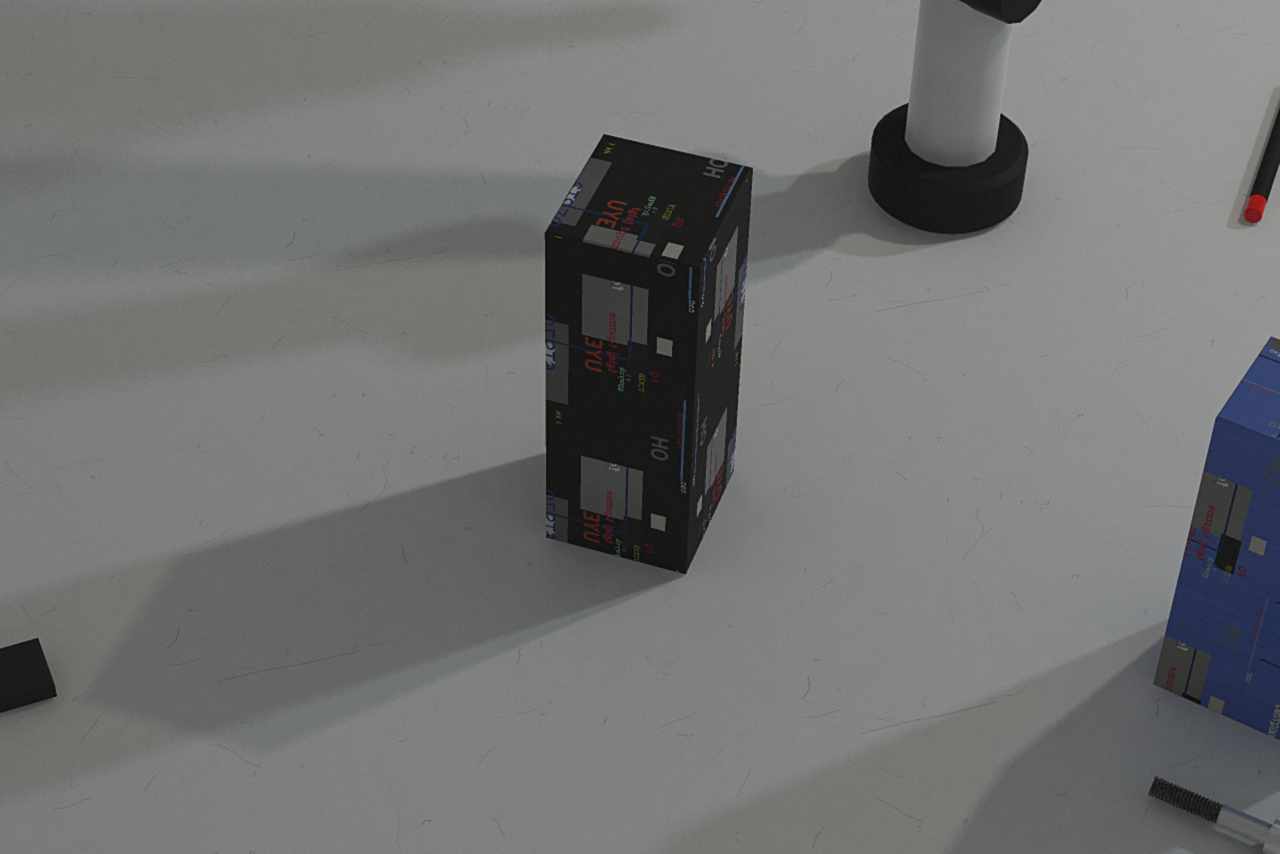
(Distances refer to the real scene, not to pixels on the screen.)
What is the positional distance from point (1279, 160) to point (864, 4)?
0.27 meters

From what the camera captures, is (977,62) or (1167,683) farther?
(977,62)

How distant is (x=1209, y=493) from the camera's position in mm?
1090

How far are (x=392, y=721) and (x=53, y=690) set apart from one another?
15.0cm

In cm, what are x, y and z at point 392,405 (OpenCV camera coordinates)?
(-12.3, -1.1, 130.0)

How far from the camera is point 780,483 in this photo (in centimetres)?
126.6

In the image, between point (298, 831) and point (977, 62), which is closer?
point (298, 831)

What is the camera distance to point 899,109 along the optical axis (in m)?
1.43

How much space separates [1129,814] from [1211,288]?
36.3 cm

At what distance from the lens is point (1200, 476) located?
50.22 inches

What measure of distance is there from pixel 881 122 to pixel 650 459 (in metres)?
0.33

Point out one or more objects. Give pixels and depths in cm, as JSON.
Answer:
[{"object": "bolt", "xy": [1218, 814], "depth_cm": 111.0}]

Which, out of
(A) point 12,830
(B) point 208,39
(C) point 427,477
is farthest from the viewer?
(B) point 208,39

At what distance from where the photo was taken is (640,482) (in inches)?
46.81

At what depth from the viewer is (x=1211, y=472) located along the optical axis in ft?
3.55

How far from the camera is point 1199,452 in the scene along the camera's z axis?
1288 mm

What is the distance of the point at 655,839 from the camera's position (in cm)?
110.7

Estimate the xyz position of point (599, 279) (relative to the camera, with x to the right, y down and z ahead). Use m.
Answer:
(-0.017, -0.063, 1.116)
